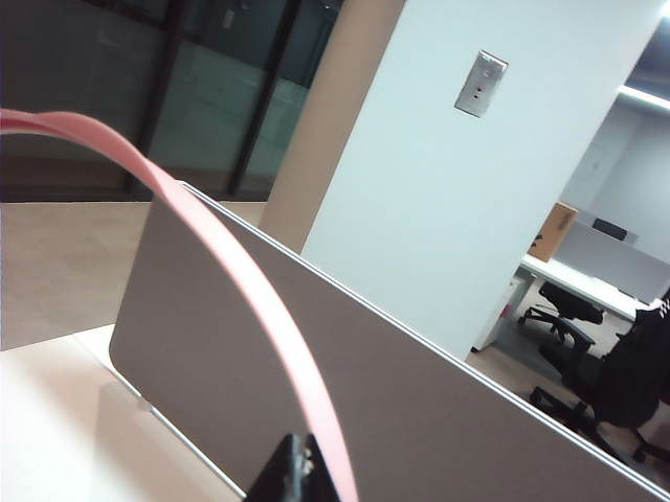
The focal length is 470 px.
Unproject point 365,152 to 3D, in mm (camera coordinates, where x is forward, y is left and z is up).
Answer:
(1809, -95, 371)

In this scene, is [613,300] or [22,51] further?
[613,300]

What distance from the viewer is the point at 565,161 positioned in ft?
6.55

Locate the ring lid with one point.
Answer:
(266, 303)

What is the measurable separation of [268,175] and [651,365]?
3.33 meters

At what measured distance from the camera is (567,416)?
286.2cm

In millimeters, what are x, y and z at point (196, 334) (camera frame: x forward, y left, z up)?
(657, 199, -117)

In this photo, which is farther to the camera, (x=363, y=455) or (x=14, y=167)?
(x=14, y=167)

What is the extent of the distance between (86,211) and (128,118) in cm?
67.5

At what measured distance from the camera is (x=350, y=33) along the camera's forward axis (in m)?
2.04

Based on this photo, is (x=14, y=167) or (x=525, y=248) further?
(x=14, y=167)

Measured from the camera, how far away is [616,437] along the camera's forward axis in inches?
117.43

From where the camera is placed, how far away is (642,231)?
478.9 centimetres

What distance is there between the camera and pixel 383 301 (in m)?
2.06

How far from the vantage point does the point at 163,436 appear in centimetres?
70.5

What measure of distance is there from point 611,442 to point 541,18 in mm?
2485

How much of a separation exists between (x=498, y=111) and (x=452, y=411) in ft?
5.33

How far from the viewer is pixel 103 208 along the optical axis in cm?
311.6
